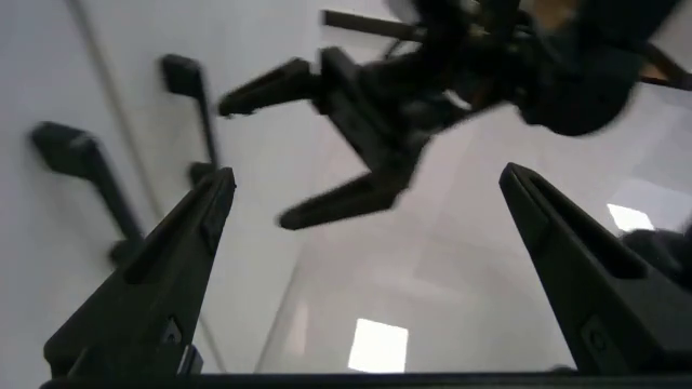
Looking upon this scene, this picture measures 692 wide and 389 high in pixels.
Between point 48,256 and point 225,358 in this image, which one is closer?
point 48,256

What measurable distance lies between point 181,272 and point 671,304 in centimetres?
10.8

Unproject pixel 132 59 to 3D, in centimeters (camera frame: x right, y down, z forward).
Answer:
(-11.1, -7.4, 18.5)

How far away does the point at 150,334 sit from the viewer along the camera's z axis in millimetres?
71

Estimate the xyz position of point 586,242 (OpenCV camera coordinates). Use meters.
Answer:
(0.064, 0.011, 0.093)

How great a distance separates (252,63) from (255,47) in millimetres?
16

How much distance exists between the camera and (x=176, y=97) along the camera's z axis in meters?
0.228

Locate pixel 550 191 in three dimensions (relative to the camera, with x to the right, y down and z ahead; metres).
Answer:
(0.065, -0.003, 0.110)

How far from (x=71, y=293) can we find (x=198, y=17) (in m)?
0.181

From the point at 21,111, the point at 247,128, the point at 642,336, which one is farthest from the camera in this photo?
the point at 247,128

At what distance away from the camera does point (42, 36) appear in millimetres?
138

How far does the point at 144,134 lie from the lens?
206 mm

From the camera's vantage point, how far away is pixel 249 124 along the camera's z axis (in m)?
0.358

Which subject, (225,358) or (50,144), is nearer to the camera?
(50,144)

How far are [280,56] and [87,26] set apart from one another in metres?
0.256

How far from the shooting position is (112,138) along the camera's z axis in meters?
0.184

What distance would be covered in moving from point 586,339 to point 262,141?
366mm

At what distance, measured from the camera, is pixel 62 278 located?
17.1cm

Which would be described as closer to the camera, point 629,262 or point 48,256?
point 629,262

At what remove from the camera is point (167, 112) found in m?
0.221

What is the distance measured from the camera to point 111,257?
20.1 cm

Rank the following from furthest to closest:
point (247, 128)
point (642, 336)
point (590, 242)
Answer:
point (247, 128) → point (590, 242) → point (642, 336)
